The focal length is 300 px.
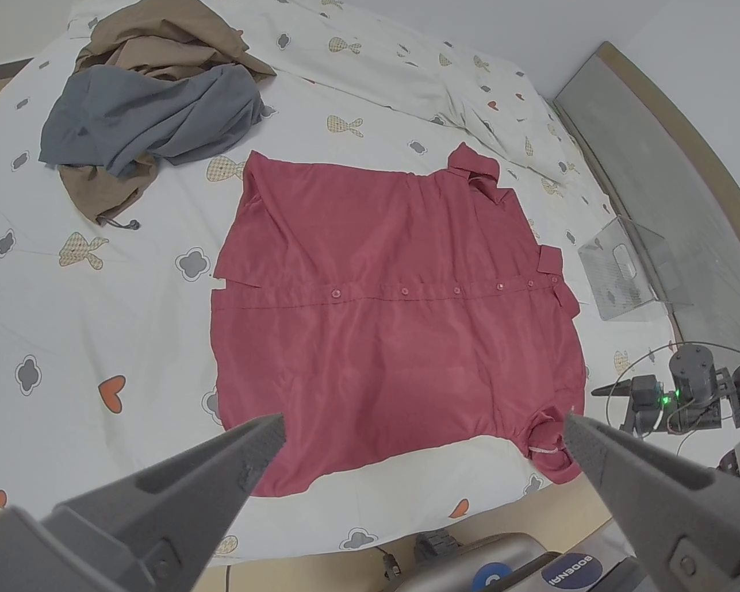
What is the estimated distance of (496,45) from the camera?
0.89 metres

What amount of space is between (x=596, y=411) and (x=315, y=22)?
1.14 meters

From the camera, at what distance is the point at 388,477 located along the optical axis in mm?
342

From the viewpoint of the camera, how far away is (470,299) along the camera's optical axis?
47.9cm

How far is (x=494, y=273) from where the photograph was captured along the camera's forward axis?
503mm

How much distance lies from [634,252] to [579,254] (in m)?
0.17

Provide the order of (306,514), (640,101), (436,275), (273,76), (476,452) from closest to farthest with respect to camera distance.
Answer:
1. (306,514)
2. (476,452)
3. (436,275)
4. (273,76)
5. (640,101)

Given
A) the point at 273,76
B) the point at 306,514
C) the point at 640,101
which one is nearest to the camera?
the point at 306,514

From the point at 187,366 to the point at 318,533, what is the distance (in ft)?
0.80

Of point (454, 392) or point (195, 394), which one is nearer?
point (195, 394)

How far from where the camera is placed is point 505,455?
39.1cm

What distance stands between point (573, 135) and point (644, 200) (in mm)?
471

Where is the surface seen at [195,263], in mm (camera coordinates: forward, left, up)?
(382, 237, 41)

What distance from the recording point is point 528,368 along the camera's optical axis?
17.28 inches

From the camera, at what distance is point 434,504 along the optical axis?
340 mm

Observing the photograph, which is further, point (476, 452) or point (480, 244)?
point (480, 244)

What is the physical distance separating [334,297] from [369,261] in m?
0.08

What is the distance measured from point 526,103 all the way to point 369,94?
0.61 m

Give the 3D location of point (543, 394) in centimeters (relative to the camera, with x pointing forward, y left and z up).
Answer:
(41.7, -27.2, -16.4)

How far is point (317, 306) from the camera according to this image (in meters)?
0.40

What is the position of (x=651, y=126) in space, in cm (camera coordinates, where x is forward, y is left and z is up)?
(69.0, -101.7, 62.4)

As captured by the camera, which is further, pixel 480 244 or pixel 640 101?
pixel 640 101

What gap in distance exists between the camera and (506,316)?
1.557ft
